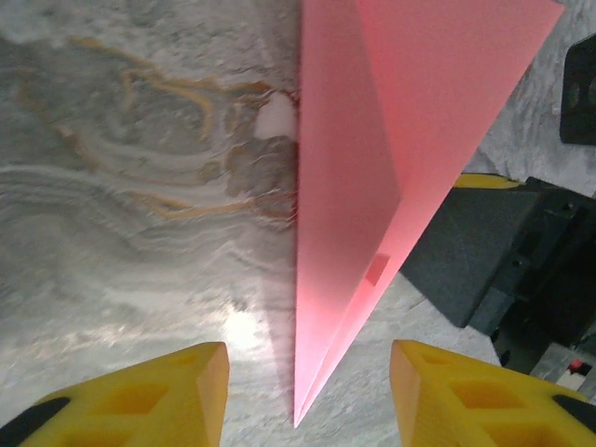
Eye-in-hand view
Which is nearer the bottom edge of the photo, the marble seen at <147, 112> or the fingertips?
the fingertips

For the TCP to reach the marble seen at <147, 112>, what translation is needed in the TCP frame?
left by 4.9 cm, up by 5.5 cm, forward by 4.5 cm

